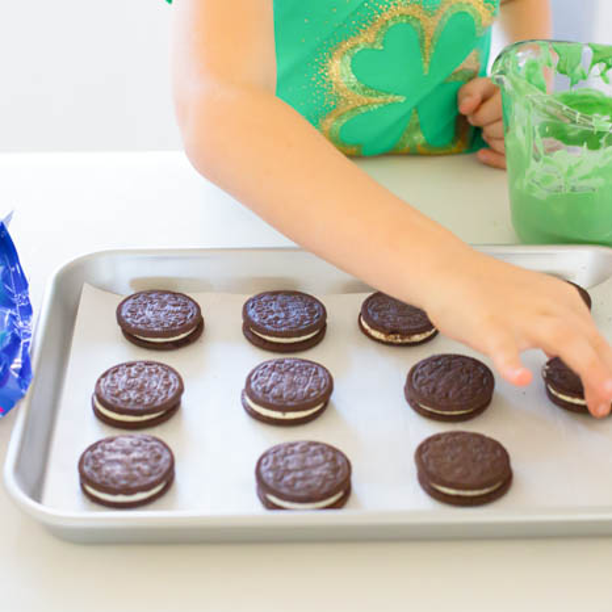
<question>From where this photo was taken, how far away is the parchment paper?
(A) 53 cm (B) 78 cm (C) 114 cm</question>
<answer>(B) 78 cm</answer>
<question>From where this photo was taken, how far away is the surface at x=92, y=340?
(A) 83 cm (B) 39 cm (C) 19 cm (D) 175 cm</question>
<answer>(A) 83 cm</answer>
<question>From where this photo was taken, how far away is the glass measuring cup?
(A) 83 cm (B) 207 cm (C) 131 cm (D) 52 cm</question>
<answer>(A) 83 cm</answer>
